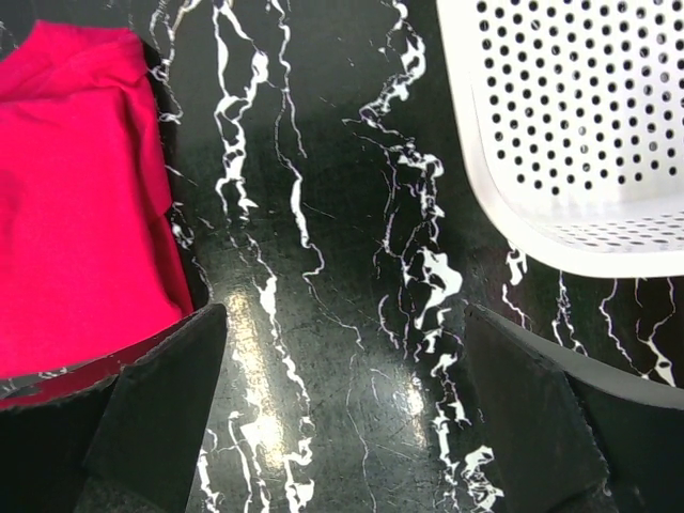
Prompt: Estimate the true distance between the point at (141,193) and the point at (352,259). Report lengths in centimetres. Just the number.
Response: 15.2

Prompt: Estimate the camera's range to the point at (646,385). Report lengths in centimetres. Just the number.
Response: 7.9

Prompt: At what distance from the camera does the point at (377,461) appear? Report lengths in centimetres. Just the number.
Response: 31.7

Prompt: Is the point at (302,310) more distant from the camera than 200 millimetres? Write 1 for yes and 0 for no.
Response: 1

